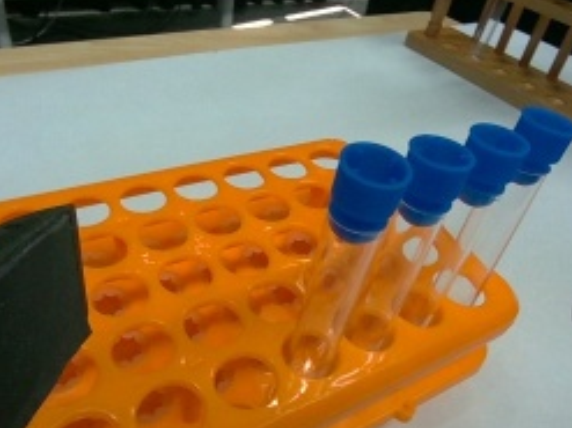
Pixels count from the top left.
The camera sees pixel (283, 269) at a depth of 181 mm.
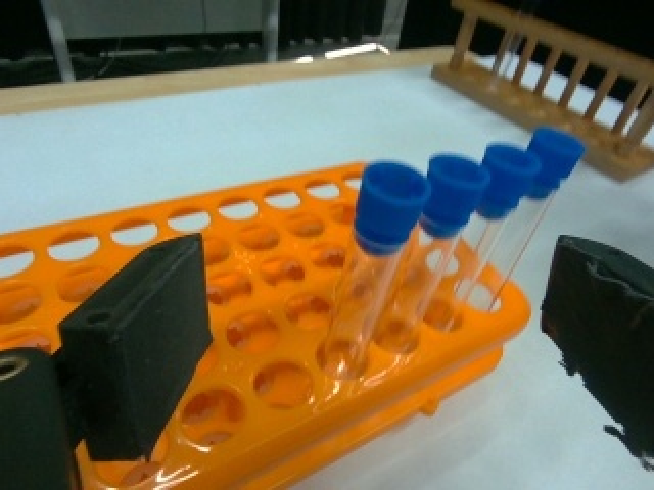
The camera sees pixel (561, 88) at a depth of 530 mm.
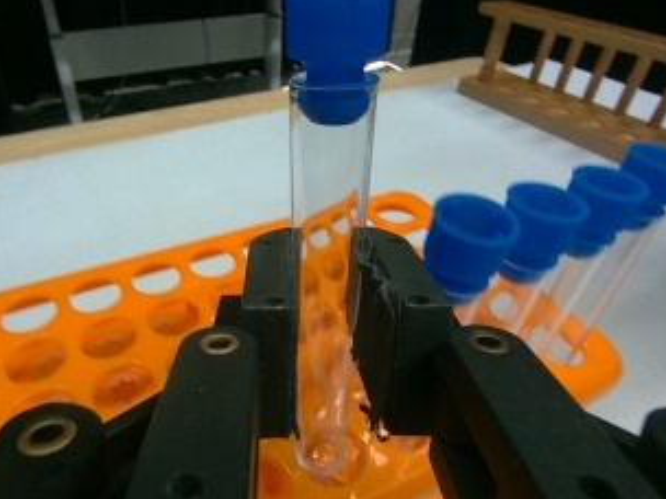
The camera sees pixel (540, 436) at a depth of 56 mm.
